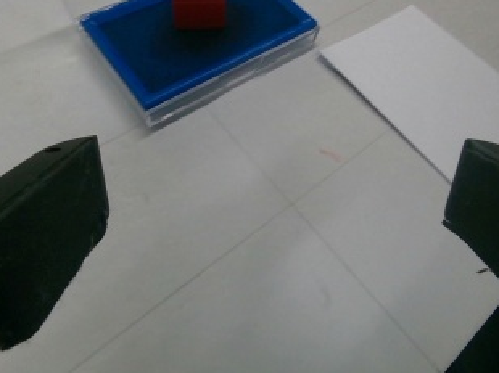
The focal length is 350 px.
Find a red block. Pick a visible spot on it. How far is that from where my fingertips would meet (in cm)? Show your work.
Where the fingertips would meet: pixel (268, 166), depth: about 10.8 cm
Red block: pixel (198, 7), depth: about 21.4 cm
Forward = object depth - fingertip depth = 21.4 - 10.8 = 10.6 cm
Right of the fingertips: about -3.8 cm
Down from the fingertips: about -10.3 cm
Total distance = sqrt(forward^2 + right^2 + down^2) = sqrt(10.6^2 + (-3.8)^2 + (-10.3)^2) = 15.3 cm
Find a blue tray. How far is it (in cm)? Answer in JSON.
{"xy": [192, 49], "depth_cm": 21.8}
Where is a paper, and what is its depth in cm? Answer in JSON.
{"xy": [443, 94], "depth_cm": 24.1}
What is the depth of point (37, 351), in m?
0.149
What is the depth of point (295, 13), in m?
0.242
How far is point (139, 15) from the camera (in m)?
0.228
